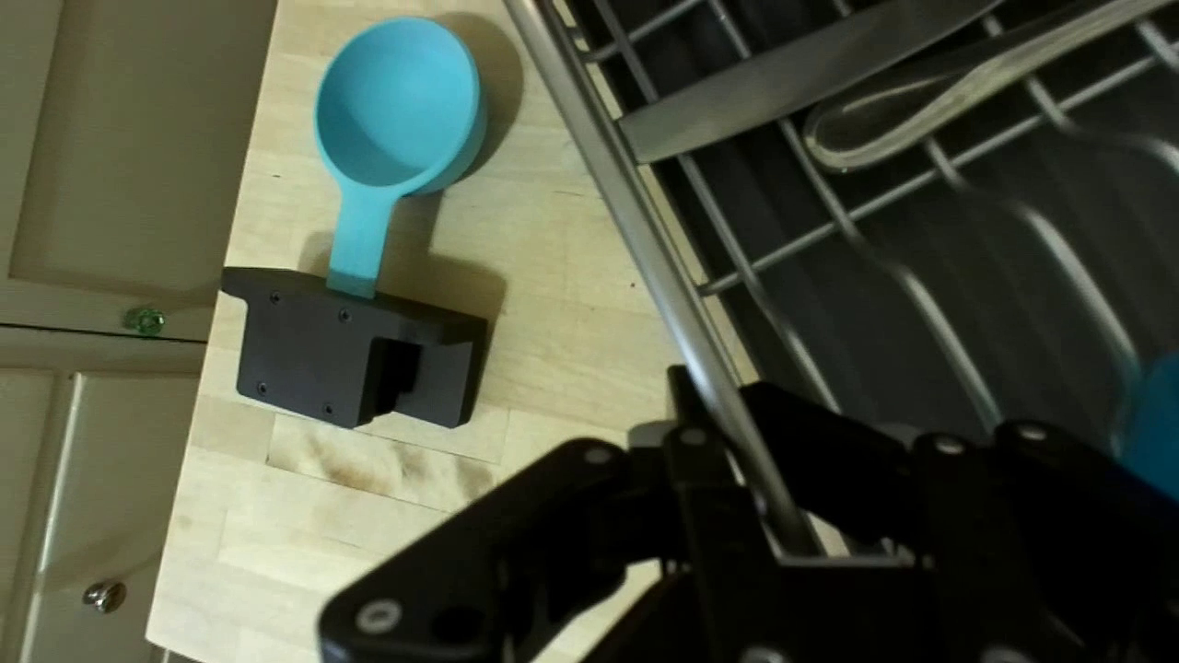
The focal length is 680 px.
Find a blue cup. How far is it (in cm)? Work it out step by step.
Position in the image: (399, 104)
Edge pixels: (325, 162), (478, 150)
Apparent size = √((478 - 325)² + (162 - 150)²) = 153 px
Physical size ≈ 5.9 cm
Distance from the camera = focal length · physical size / apparent size = 680 · 5.9 / 153 = 26.2 cm
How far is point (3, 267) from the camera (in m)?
0.562
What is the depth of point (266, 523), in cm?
29.5
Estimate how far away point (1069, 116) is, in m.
0.208
